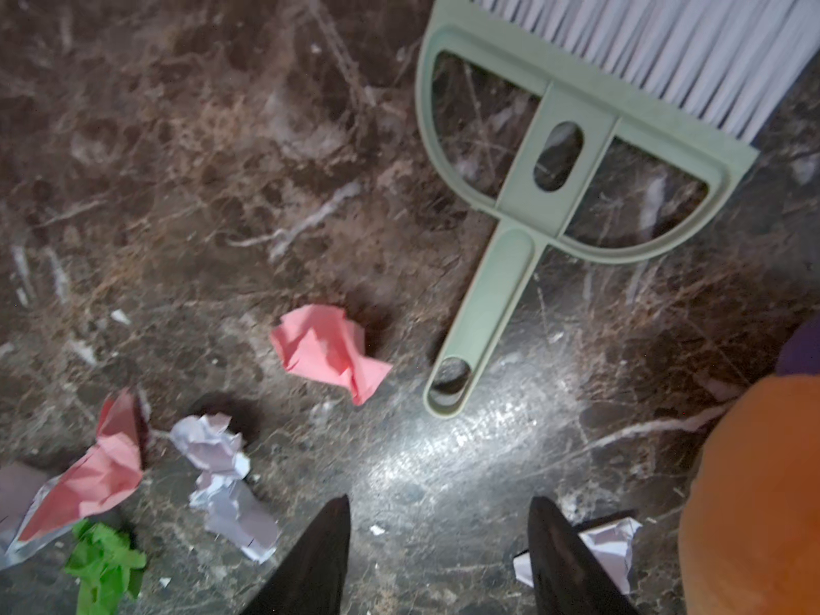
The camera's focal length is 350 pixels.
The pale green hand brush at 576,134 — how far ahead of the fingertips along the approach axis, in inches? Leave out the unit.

2.7

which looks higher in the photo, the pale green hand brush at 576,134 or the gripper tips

the pale green hand brush at 576,134

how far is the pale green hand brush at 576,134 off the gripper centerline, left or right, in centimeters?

right: 5.0

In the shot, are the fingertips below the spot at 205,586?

no

